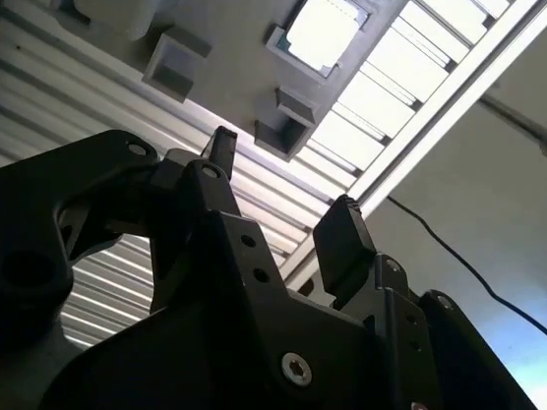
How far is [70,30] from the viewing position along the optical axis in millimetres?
287

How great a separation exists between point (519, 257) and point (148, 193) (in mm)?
1768

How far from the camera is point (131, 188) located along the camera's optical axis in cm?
9.8

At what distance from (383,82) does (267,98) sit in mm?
98

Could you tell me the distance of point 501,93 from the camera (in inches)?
45.85

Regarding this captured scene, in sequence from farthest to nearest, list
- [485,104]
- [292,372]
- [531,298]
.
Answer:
[531,298]
[485,104]
[292,372]

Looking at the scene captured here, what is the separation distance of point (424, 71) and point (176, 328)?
0.312 m

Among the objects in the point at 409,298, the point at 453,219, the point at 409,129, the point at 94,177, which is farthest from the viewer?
the point at 453,219

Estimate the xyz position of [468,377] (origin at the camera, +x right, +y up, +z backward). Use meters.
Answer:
(0.047, -0.041, -0.094)

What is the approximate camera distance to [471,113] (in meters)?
1.199

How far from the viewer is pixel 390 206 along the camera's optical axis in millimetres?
1391

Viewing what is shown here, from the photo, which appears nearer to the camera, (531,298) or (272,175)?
(272,175)

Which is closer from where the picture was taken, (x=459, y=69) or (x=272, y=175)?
(x=459, y=69)

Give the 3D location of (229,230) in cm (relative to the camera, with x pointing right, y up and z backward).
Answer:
(-1.0, -0.6, -8.6)

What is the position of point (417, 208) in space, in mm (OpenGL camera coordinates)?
(517, -14, -1399)

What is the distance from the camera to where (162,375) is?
2.43 inches

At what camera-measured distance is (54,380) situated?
0.187 ft

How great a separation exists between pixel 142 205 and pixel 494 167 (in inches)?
56.75

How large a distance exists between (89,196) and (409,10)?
11.42 inches

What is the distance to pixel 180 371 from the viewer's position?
0.064 meters

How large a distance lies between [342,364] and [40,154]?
7.8 cm

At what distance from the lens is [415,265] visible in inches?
61.83

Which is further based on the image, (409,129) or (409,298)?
(409,129)
